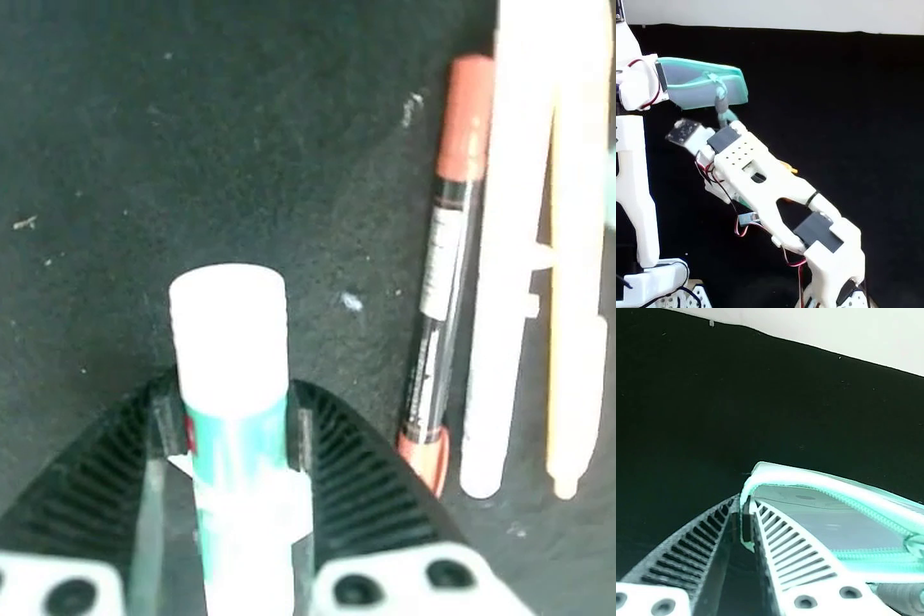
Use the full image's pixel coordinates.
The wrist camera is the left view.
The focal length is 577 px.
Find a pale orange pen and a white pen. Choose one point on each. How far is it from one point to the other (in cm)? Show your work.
Pale orange pen: at (577, 255), depth ≈ 14.7 cm
White pen: at (511, 243), depth ≈ 14.6 cm
Offset across the image ≈ 1.8 cm
Depth offset = 14.7 − 14.6 = 0.1 cm
Distance = √(offset across the image² + depth offset²) = √(1.8² + 0.1²) = 1.8 cm
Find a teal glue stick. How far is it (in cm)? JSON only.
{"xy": [225, 367], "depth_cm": 11.7}
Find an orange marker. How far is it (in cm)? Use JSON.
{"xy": [442, 276], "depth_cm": 15.2}
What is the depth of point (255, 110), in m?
0.143
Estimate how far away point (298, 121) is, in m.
0.144
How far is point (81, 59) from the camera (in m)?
0.137
